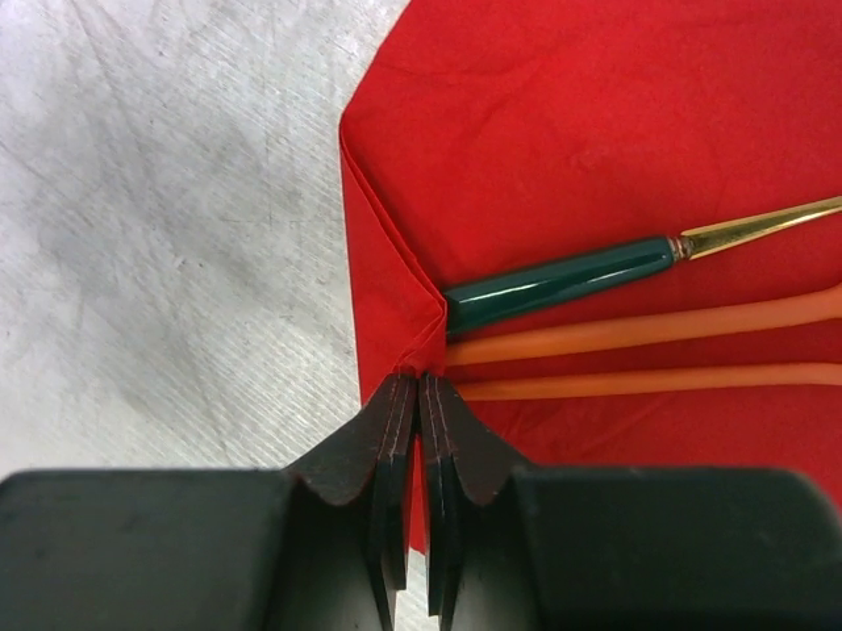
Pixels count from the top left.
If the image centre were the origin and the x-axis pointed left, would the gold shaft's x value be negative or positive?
Negative.
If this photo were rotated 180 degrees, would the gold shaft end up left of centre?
Yes.
